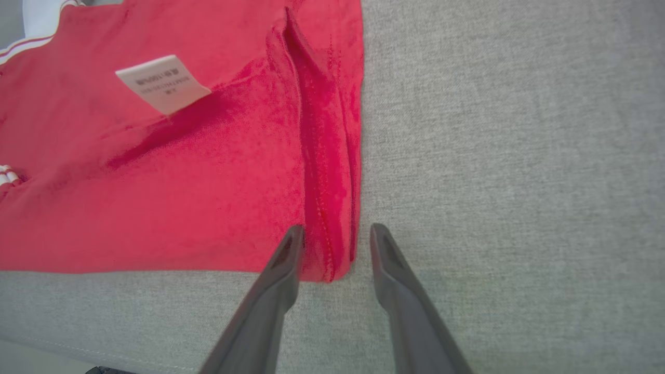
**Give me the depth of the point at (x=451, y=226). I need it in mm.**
106mm, roughly.

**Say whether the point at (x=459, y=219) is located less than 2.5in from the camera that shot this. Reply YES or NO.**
NO

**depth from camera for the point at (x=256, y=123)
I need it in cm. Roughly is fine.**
Close to 14cm.

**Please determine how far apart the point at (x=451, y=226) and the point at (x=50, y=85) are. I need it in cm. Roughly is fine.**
roughly 33cm

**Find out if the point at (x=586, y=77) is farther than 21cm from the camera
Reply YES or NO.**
NO

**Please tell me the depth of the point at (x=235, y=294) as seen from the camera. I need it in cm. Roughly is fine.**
That's 13cm.

